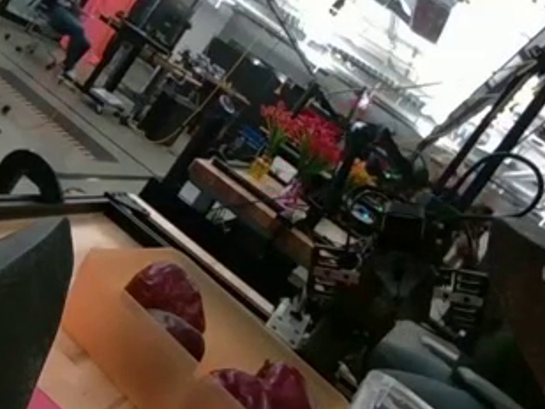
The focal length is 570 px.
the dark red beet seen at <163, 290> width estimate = 42 millimeters.
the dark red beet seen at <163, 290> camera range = 507 millimeters.
